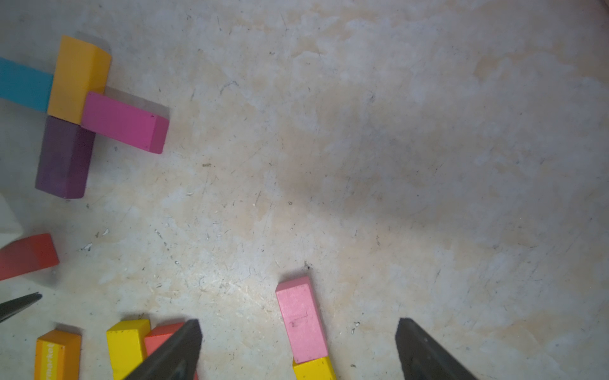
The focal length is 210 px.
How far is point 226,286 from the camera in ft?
0.612

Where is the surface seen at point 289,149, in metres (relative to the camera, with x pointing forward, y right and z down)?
(0.175, -0.010, -0.037)

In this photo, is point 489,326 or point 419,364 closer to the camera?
point 419,364

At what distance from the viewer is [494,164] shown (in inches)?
6.62

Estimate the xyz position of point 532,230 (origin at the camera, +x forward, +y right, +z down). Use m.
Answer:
(0.171, 0.185, 0.024)

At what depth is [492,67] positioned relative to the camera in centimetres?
16.3

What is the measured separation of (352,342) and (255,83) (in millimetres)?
218

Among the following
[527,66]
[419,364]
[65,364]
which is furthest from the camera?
[65,364]

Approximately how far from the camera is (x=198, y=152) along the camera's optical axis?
17.9 centimetres

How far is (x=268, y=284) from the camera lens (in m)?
0.185

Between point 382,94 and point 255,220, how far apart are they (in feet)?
0.458

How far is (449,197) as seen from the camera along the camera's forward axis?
17.2 cm

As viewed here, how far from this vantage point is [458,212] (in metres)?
0.172

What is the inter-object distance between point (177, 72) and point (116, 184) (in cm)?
10.3

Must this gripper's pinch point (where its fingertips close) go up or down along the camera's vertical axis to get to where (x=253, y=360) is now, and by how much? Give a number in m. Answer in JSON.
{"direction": "down", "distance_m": 0.084}

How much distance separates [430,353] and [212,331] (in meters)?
0.183

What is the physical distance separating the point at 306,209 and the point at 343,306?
84 mm

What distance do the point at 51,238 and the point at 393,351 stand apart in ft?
1.037

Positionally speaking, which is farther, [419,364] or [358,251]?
[358,251]

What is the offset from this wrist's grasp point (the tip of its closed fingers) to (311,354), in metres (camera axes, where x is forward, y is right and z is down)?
(0.078, 0.008, 0.067)

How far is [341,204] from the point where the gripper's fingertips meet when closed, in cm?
9.9

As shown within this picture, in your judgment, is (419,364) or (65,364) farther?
(65,364)

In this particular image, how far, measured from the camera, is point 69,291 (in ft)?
0.639

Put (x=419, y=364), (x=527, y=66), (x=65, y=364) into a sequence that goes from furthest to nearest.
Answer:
(x=65, y=364)
(x=527, y=66)
(x=419, y=364)

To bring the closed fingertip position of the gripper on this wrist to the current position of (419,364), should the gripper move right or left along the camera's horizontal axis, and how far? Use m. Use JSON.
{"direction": "right", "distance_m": 0.041}

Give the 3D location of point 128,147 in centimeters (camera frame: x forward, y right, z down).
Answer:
(18.1, -14.6, -4.0)

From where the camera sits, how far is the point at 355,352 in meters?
0.185
